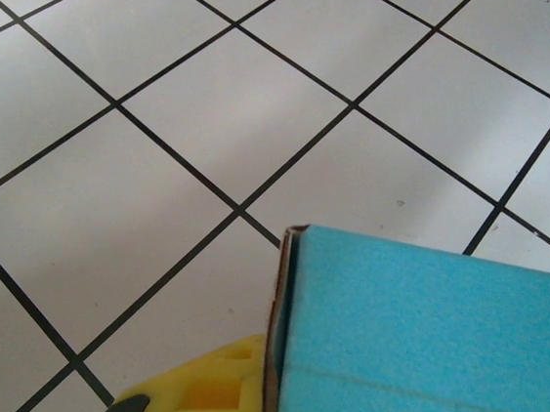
Question: What's the depth of point [545, 21] in this frame in inches? Use a full sentence.
Answer: In camera coordinates, point [545, 21] has a depth of 11.5 inches.

Question: Is point [250, 102] more remote from the camera than point [123, 176]?
Answer: yes

Question: What distance is point [434, 89] from the camera at in inches? Use a full sentence.
Answer: Measured from the camera, point [434, 89] is 9.8 inches away.

Question: How far do you reckon point [67, 398] is from point [434, 89] in inches? Use a full sentence.
Answer: The vector from point [67, 398] to point [434, 89] has a length of 10.2 inches.

